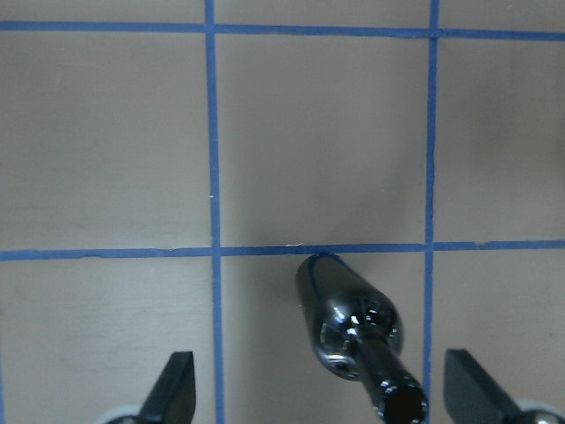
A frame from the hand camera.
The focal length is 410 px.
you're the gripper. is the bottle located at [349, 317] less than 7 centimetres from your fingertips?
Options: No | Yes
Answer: No
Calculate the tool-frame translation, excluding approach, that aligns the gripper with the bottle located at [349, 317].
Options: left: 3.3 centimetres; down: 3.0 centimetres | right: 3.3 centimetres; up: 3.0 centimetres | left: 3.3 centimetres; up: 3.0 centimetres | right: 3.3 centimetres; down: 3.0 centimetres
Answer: right: 3.3 centimetres; down: 3.0 centimetres
